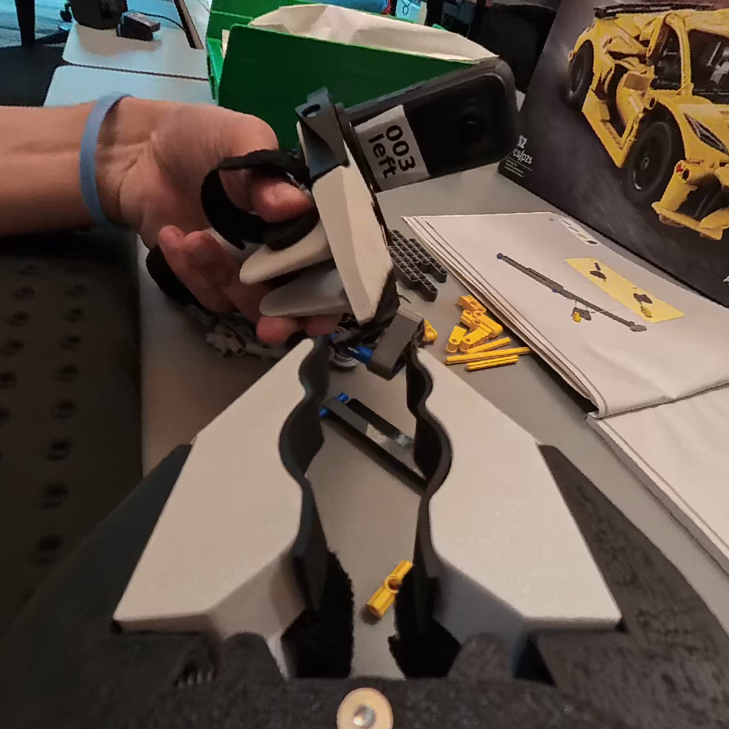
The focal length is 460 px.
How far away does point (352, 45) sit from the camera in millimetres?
448

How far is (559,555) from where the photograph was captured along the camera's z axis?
2.71 inches

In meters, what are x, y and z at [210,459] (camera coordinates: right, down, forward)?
(-0.030, 0.019, 0.089)

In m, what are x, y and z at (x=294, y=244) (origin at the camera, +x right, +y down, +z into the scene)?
(-0.027, -0.044, 0.183)

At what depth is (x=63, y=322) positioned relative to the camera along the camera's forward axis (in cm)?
23.4

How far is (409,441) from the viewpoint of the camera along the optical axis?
0.766 feet

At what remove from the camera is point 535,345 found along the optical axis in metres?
0.31

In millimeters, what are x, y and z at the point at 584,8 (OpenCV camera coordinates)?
(207, -331, 463)

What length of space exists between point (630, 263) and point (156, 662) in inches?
19.51

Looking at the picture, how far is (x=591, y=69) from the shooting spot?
1.536 feet

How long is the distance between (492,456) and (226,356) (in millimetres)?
205

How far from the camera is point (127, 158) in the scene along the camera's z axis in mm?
248

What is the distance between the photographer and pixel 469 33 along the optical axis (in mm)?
2596

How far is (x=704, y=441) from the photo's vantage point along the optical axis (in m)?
0.27
